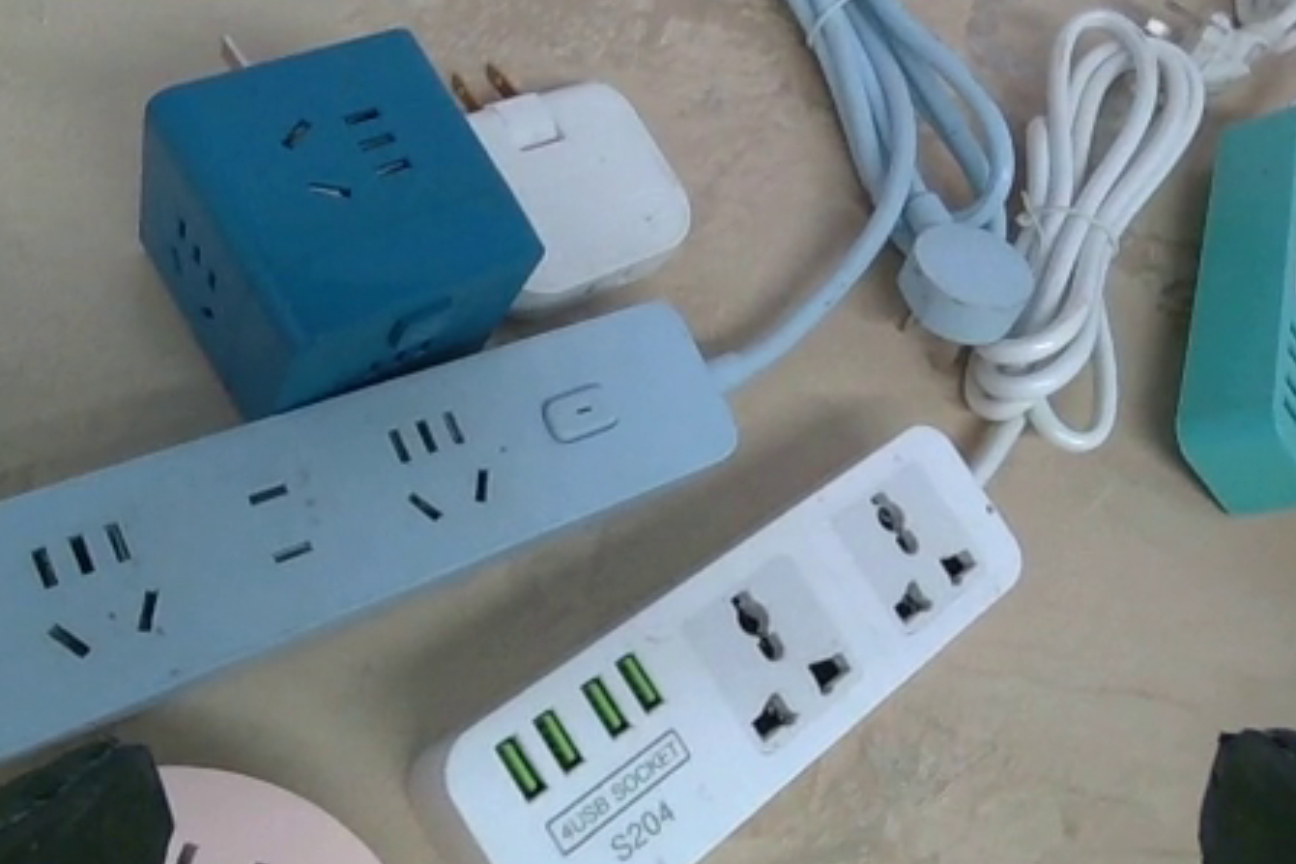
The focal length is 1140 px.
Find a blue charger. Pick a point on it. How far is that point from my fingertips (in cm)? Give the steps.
Where the fingertips would meet: at (683, 801), depth ≈ 9.5 cm
Blue charger: at (337, 239), depth ≈ 21.6 cm
Forward = object depth - fingertip depth = 21.6 - 9.5 = 12.1 cm
Right of the fingertips ≈ -6.4 cm
Down from the fingertips ≈ -6.5 cm
Distance = √(forward² + right² + down²) = √(12.1² + (-6.4)² + (-6.5)²) = 15.2 cm
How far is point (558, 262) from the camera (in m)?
0.288
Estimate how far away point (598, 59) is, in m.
0.340
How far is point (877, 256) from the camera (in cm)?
35.7
